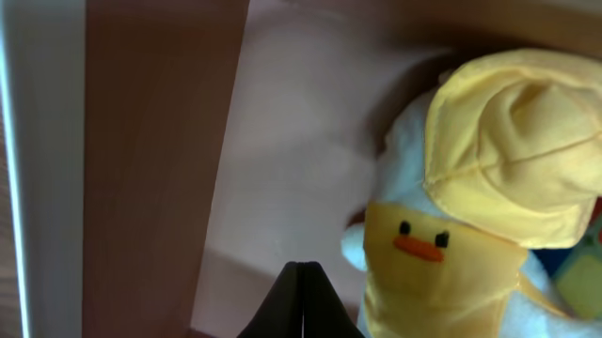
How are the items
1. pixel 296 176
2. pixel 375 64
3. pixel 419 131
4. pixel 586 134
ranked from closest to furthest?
pixel 586 134 < pixel 419 131 < pixel 375 64 < pixel 296 176

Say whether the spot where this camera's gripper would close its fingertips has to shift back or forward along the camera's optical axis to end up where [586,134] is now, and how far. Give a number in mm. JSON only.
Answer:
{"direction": "back", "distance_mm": 20}

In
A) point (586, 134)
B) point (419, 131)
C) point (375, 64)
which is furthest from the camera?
point (375, 64)

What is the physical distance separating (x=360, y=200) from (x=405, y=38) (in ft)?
0.23

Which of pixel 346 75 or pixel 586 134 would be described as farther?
pixel 346 75

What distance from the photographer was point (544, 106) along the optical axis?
7.7 cm

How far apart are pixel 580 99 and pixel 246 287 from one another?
0.16 m

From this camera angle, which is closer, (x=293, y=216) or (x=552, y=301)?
(x=552, y=301)

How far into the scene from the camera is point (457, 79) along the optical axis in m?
0.08

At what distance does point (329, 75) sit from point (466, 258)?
0.08 m

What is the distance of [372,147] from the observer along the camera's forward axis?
132 millimetres

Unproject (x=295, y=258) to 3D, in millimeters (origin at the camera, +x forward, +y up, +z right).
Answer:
(157, -47, -1)

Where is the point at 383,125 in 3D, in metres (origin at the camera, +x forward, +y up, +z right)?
(0.128, 0.018, 0.036)

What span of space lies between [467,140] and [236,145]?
0.317 ft

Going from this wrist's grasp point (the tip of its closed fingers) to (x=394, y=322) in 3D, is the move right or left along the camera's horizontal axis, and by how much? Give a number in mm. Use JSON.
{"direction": "right", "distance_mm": 31}

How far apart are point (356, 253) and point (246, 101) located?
0.278ft

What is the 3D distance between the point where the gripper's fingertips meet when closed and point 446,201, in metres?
0.05

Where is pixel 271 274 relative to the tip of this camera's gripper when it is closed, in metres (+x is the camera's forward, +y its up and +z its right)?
(0.069, -0.023, -0.014)

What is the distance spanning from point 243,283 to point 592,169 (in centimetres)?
15.4

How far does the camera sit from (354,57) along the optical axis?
4.81 inches

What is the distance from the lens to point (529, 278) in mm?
97

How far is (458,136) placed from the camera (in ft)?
0.28

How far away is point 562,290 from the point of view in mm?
101

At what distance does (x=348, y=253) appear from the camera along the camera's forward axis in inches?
5.61

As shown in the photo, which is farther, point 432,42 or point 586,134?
point 432,42

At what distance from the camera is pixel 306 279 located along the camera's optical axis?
8.0cm

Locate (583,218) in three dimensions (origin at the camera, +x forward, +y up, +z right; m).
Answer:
(0.089, -0.015, 0.084)
